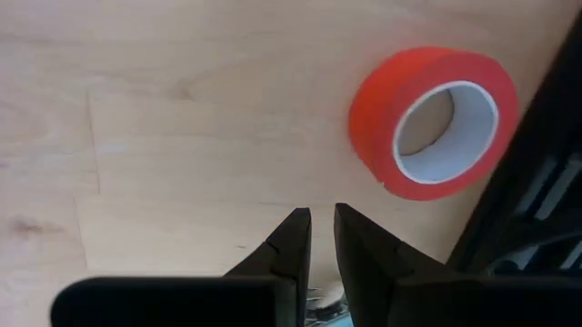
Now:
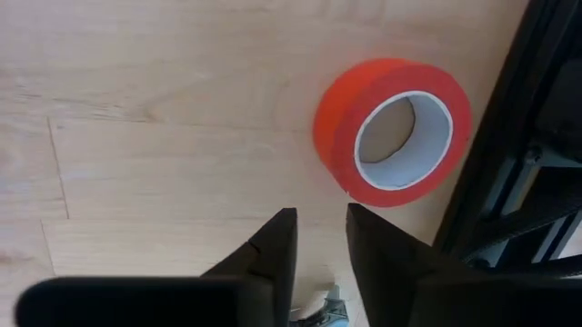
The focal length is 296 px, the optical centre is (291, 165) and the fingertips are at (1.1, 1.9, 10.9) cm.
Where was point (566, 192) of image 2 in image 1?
out of view
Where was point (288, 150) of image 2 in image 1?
[321, 138]
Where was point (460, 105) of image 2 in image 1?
[507, 97]
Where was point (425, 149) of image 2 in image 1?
[463, 143]
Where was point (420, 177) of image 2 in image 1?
[459, 171]
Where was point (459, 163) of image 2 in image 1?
[497, 160]
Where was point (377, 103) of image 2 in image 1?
[422, 92]
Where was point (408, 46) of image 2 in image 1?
[454, 35]
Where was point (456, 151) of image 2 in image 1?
[497, 146]
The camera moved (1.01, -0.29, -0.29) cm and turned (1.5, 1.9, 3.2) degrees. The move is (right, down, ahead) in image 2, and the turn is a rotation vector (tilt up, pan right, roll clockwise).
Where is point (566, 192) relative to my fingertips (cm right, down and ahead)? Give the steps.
In image 1: out of view, so can't triangulate
Estimated depth ~ 16.4 cm
Right of the camera ~ 15.4 cm
Down from the camera ~ 1.5 cm
From the fingertips = (right, down, depth) - fingertips = (15.4, 1.5, 16.4) - (1.1, 1.9, 10.9) = (14.3, -0.4, 5.5) cm
Between the fingers? no
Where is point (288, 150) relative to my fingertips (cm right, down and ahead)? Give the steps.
In image 1: (321, 138)
Lens distortion: small
Without the rotation = (321, 138) rotated by (-1.5, -1.9, -3.2) degrees = (310, 145)
Parallax in x = 310 - 288 = 22 px
Pixels from centre = 310 - 291 = 19 px
Depth = (focal length * move right - pixels from centre * move ahead) / parallax = (296 * 1.01 - 19 * (-0.29)) / 22 = (298.96 - (-5.51)) / 22 = 304.47 / 22 = 13.8 cm
Right of the camera = (x - centre x) * depth / focal length = (288 - 291) * 13.8 / 296 = -0.1 cm
Down from the camera = (y - centre y) * depth / focal length = (150 - 165) * 13.8 / 296 = -0.7 cm
From the fingertips = (right, down, depth) - fingertips = (-0.1, -0.7, 13.8) - (1.1, 1.9, 10.9) = (-1.2, -2.6, 2.9) cm
Between the fingers? no
